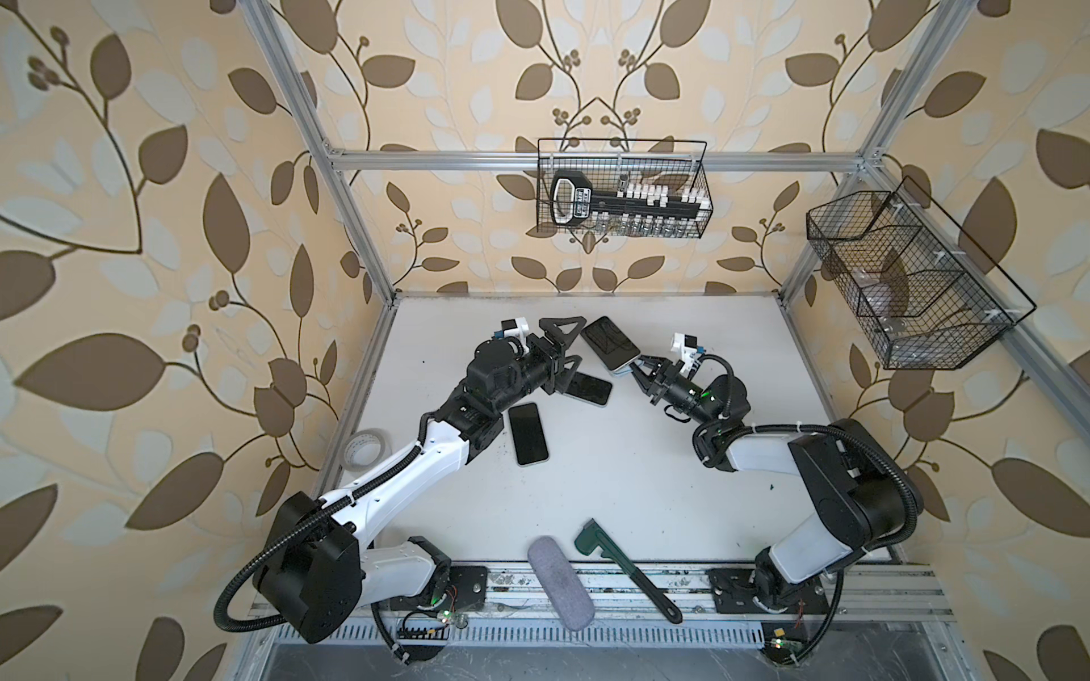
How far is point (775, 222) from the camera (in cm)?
107.1
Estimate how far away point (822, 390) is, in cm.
107.2
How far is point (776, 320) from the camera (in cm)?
116.8
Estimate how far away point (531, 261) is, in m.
1.169
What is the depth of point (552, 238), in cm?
111.1
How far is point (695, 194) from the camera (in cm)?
82.5
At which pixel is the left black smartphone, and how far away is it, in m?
(529, 438), 0.931 m
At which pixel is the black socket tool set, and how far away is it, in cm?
(631, 209), 85.0 cm
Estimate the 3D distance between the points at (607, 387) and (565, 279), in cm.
36.5
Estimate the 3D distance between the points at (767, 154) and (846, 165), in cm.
18.0
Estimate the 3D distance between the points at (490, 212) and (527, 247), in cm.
14.0
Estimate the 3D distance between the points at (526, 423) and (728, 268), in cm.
71.2
